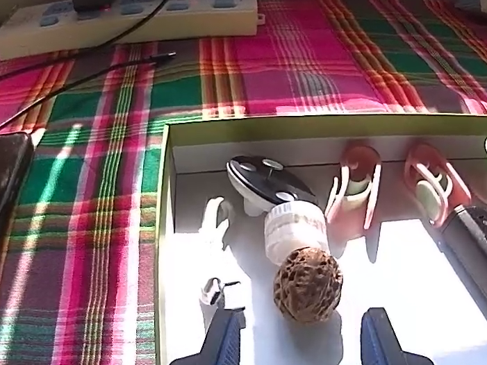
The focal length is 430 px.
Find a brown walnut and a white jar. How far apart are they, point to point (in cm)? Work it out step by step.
Brown walnut: at (307, 285), depth ≈ 16.1 cm
White jar: at (293, 226), depth ≈ 18.0 cm
Difference across the image ≈ 2.2 cm
Depth difference = 18.0 - 16.1 = 1.9 cm
Distance = √(difference across the image² + depth difference²) = √(2.2² + 1.9²) = 2.9 cm
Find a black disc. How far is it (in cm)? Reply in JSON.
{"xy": [269, 177], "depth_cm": 20.7}
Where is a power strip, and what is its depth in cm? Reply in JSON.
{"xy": [126, 18], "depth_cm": 32.4}
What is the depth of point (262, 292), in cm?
18.4
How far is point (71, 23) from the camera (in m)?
0.317
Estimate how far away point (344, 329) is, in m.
0.177
